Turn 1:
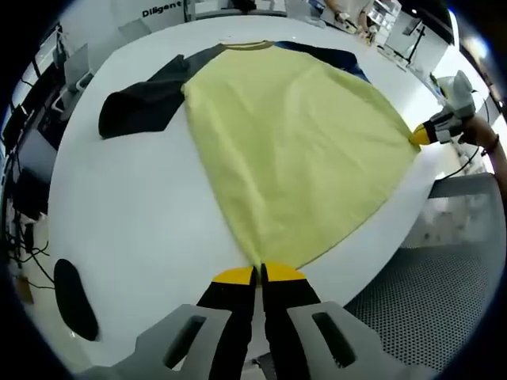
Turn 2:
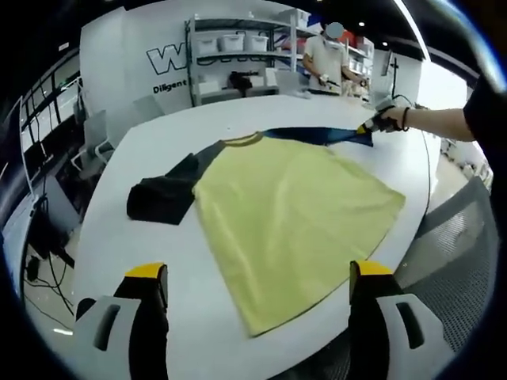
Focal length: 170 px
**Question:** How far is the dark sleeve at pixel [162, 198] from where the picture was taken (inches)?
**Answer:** 10.9 inches

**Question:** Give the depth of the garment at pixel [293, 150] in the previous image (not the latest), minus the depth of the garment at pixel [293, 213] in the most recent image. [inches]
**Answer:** -3.5 inches

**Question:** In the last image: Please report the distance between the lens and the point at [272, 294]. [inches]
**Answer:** 6.4 inches

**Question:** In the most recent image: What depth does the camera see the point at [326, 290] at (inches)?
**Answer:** 6.3 inches

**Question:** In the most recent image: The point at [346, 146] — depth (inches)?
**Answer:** 17.8 inches

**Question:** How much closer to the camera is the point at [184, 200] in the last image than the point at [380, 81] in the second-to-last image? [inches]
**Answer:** 1.8 inches

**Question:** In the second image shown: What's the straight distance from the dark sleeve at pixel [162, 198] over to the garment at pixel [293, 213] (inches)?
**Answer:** 9.2 inches

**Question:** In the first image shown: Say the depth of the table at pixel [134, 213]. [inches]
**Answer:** 5.2 inches

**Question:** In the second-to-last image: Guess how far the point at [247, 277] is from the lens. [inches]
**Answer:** 3.6 inches

